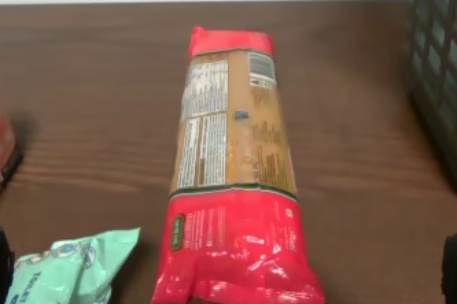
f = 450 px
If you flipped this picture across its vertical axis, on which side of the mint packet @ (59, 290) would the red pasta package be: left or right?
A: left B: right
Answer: A
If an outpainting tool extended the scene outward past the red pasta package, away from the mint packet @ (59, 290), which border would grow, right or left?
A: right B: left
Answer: A
